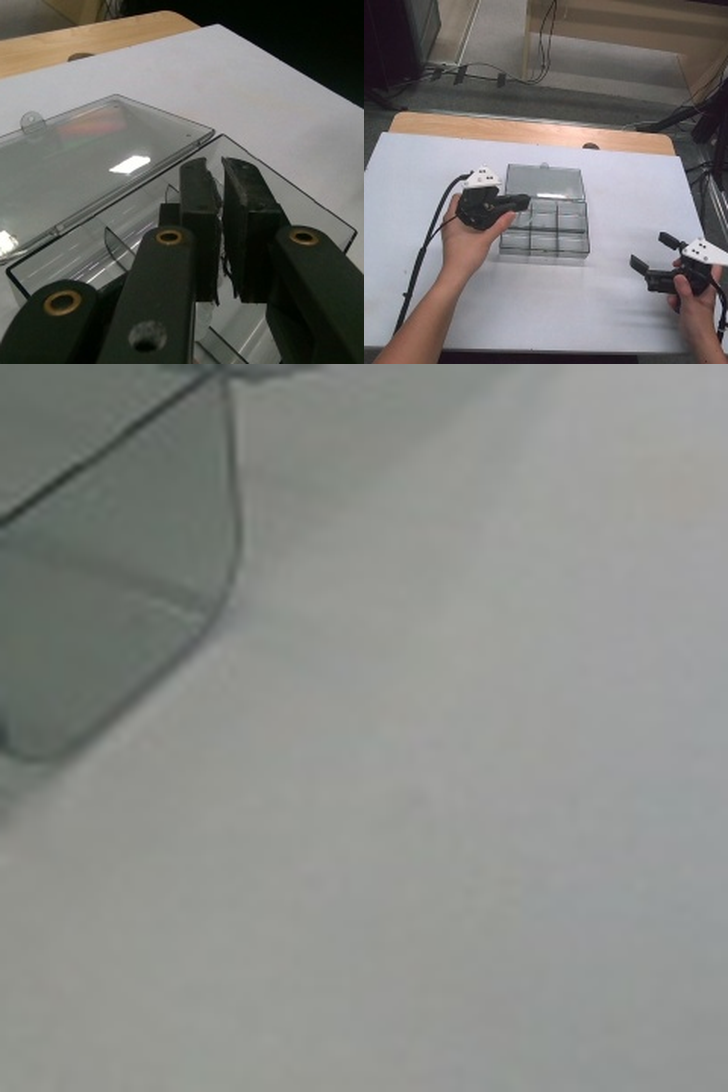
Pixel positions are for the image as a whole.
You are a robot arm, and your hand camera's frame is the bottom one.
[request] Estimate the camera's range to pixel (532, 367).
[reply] ~32.8 centimeters.
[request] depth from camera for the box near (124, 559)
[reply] ~23.1 centimeters.
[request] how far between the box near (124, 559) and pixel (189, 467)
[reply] ~1.8 centimeters.
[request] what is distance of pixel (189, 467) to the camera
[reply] ~23.7 centimeters.
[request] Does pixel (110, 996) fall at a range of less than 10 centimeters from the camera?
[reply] No.
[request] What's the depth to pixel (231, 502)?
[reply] ~25.1 centimeters.
